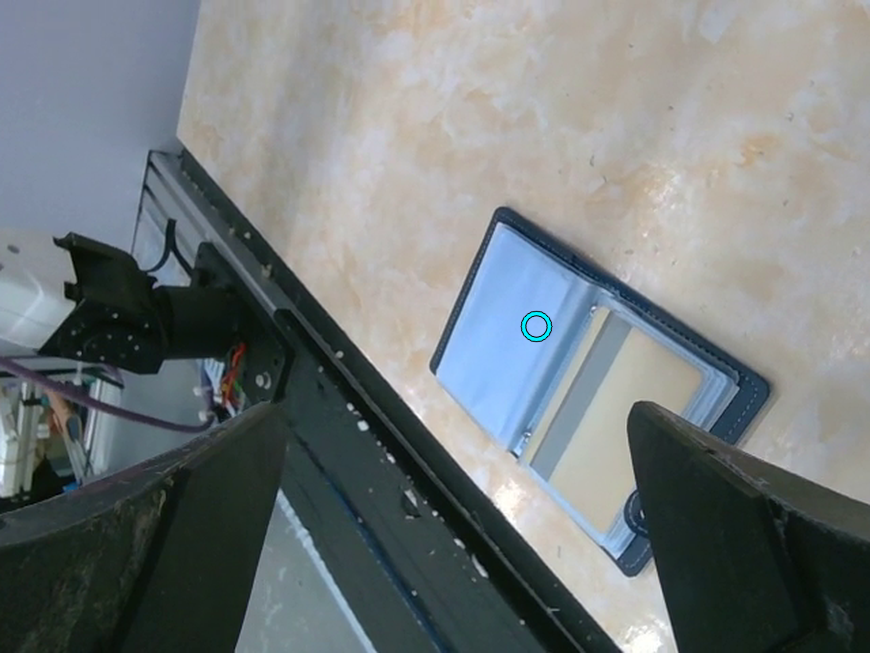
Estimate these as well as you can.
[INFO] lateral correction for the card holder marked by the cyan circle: right: 3.5 cm
